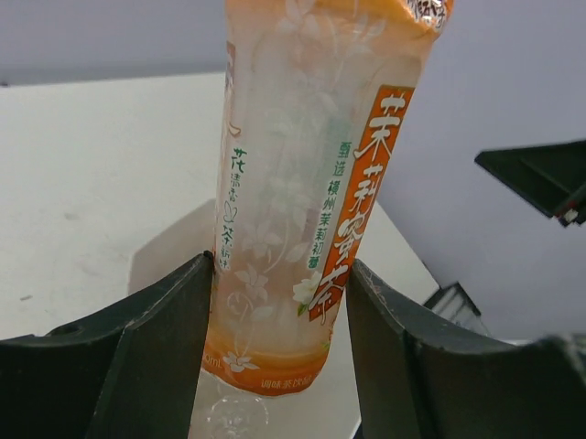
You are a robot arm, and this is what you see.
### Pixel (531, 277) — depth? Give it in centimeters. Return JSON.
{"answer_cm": 74.8}

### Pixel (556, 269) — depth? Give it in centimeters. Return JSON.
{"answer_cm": 70.9}

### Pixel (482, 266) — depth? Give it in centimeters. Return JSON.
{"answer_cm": 81.5}

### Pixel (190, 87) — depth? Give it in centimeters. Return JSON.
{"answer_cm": 76.6}

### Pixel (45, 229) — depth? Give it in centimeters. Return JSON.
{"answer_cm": 49.7}

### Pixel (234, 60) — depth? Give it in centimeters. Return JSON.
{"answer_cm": 9.3}

